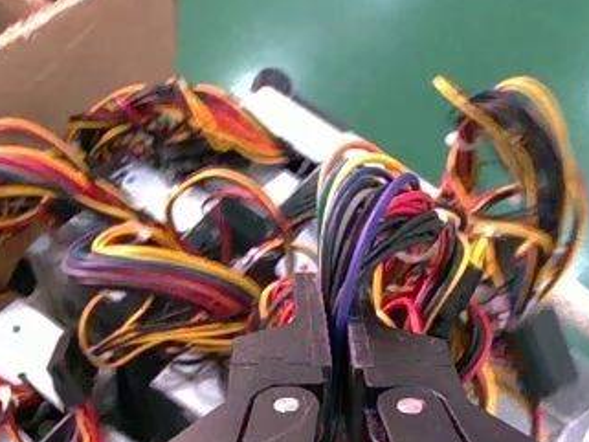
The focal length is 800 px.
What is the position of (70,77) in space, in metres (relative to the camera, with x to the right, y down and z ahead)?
(-0.136, -0.086, 0.492)

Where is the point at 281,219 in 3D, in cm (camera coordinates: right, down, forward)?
(-0.7, 0.0, 42.6)

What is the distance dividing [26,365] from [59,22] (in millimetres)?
206

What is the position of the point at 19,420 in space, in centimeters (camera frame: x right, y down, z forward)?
(-12.4, 9.0, 35.0)

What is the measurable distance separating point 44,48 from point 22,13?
1.68 inches

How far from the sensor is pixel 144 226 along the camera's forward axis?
1.279ft

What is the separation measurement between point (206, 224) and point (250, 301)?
0.099m

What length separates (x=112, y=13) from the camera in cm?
50.2

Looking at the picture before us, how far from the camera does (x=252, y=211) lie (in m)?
0.433

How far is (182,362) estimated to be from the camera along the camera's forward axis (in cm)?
38.1

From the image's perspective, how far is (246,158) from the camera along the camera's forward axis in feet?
1.511

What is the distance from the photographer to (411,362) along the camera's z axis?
0.424ft

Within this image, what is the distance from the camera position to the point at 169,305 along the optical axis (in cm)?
34.5

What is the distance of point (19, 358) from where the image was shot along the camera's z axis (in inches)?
14.40

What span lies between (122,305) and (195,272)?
0.074 metres

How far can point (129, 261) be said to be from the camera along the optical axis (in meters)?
0.310
